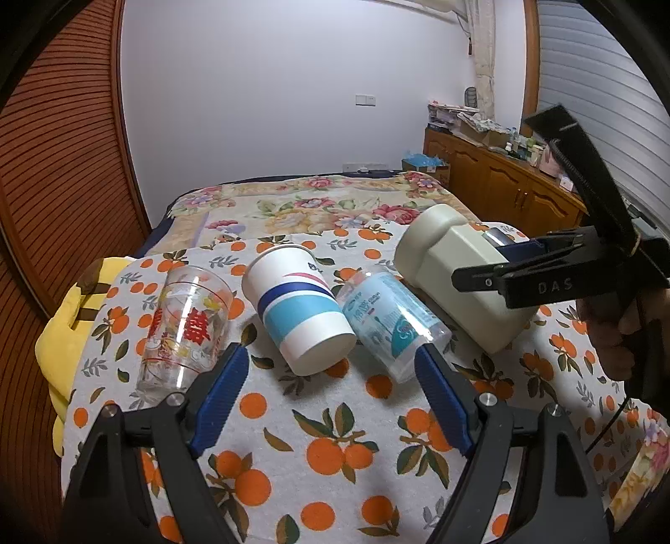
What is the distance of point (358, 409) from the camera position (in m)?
0.17

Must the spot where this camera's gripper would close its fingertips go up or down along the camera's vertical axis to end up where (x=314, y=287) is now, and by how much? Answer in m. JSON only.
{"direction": "up", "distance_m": 0.028}

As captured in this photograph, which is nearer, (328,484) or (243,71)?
(328,484)

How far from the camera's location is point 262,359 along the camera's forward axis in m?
0.20

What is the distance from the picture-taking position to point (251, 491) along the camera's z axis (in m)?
0.12

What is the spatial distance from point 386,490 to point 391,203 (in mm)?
1095

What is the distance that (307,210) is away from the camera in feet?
3.24

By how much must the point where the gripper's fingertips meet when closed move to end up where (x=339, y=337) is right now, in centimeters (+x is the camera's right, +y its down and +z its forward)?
(0.4, 0.4, 3.4)

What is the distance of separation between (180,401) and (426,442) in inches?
6.24

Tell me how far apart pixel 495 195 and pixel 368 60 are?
1.39 meters

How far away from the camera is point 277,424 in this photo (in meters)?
0.16

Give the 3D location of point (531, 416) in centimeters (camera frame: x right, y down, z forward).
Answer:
(6.9, 4.8, 5.9)

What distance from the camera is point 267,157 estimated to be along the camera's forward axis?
1830 millimetres

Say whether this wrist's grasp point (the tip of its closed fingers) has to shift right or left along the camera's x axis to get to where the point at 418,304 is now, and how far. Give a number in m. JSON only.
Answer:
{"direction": "right", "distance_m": 0.061}

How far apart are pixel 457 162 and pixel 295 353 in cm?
200.7

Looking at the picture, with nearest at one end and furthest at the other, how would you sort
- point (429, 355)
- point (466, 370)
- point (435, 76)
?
point (429, 355) < point (466, 370) < point (435, 76)

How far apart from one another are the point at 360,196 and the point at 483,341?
1.02 m

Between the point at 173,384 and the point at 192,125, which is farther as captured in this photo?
the point at 192,125

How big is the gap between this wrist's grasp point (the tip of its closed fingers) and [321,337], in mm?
27

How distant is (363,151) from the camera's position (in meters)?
1.99

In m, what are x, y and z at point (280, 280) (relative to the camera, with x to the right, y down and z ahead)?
(-0.038, 0.002, 0.181)

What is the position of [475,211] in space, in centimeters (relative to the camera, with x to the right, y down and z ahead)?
(101.0, -47.4, 158.8)

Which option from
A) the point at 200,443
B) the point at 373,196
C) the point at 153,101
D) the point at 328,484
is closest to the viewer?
the point at 200,443

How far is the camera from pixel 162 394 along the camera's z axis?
4.85 inches

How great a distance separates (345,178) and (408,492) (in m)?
1.35

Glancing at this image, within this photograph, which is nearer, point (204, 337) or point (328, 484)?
point (328, 484)

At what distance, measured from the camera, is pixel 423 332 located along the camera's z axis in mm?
158
